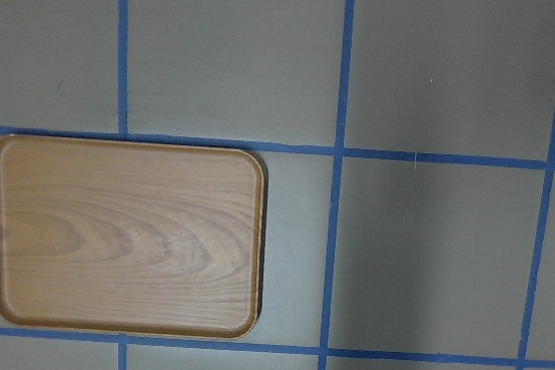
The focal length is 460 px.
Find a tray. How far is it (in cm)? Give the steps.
Location: (123, 237)
Edge pixels: (119, 331), (131, 142)
Size in pixels = √((131 − 119)² + (331 − 142)²) = 189 px
Real size ≈ 22.4 cm
Distance = focal length × real size / size in pixels = 460 × 22.4 / 189 = 54.5 cm
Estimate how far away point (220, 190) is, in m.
0.527
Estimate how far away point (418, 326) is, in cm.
55.6
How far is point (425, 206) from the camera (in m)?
0.533
